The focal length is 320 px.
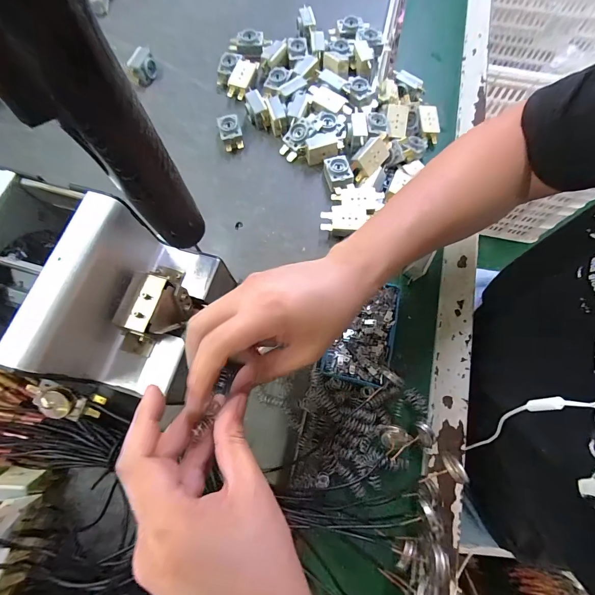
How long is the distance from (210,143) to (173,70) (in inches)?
5.73

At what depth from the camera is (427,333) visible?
1.174ft

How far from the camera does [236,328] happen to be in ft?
0.62

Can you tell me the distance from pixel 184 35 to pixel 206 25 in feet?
0.12

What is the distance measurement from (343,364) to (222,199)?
0.791 ft

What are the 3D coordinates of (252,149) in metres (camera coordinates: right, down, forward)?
(-0.058, -0.190, 0.407)

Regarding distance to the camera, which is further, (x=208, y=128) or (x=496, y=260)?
(x=496, y=260)

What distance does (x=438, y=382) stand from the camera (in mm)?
343

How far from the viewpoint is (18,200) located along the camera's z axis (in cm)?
24.2

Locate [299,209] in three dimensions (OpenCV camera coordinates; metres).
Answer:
(0.002, -0.106, 0.380)

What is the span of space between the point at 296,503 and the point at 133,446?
0.18 meters

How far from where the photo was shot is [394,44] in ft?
1.70

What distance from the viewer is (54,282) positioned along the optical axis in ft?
0.67

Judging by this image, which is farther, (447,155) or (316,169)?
(316,169)

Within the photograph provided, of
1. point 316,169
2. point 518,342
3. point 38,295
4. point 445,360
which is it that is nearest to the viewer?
point 38,295

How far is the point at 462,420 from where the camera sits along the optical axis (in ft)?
1.08

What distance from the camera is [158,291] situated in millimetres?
243

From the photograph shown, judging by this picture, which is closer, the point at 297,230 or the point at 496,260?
the point at 297,230

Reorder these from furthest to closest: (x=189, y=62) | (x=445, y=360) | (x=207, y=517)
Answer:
1. (x=189, y=62)
2. (x=445, y=360)
3. (x=207, y=517)

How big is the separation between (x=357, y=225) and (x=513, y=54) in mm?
996

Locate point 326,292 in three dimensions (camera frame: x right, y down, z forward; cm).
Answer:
(1.9, -0.3, 21.3)

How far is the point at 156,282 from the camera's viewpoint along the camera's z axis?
244mm

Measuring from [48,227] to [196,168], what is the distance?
192 millimetres
